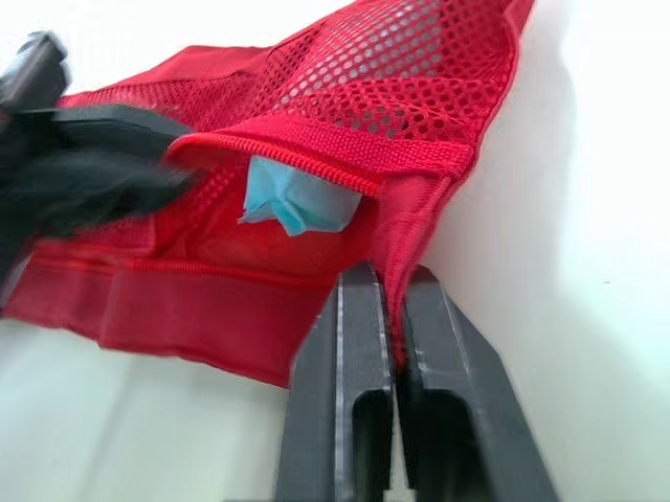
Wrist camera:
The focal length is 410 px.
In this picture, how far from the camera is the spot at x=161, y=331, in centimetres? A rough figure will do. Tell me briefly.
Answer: Along the camera's viewing axis, the spot at x=161, y=331 is 15 cm out.
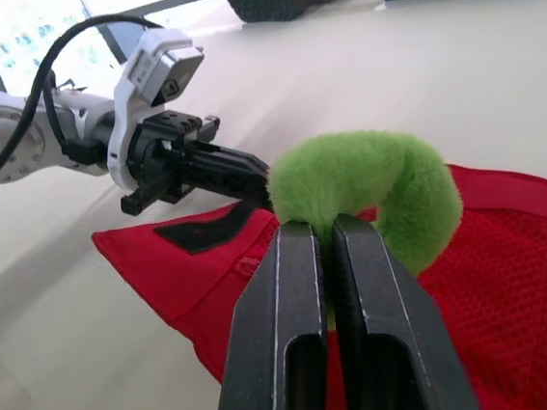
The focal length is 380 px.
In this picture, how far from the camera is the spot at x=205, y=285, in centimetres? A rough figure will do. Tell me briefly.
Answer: Along the camera's viewing axis, the spot at x=205, y=285 is 16 cm out.
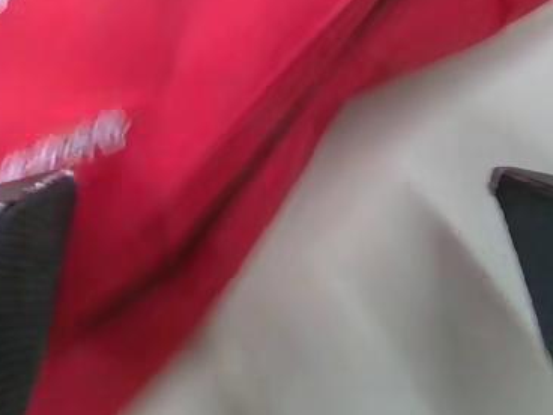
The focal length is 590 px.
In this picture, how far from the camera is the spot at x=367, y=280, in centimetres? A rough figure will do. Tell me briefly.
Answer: Along the camera's viewing axis, the spot at x=367, y=280 is 12 cm out.
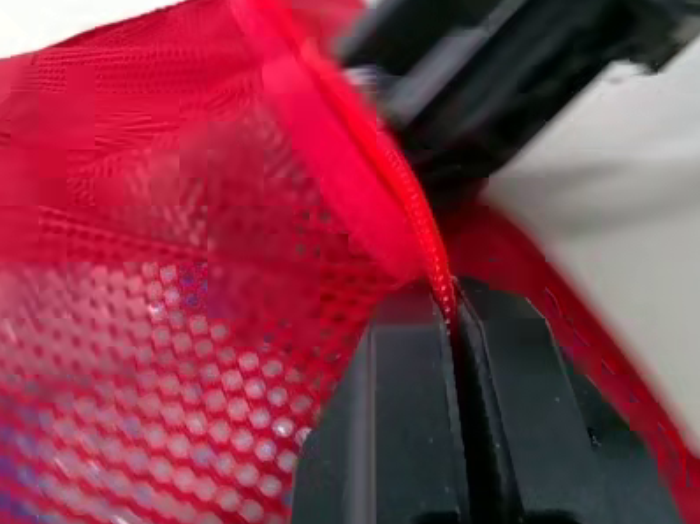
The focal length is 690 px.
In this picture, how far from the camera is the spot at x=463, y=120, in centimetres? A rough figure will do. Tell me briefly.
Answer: Along the camera's viewing axis, the spot at x=463, y=120 is 14 cm out.
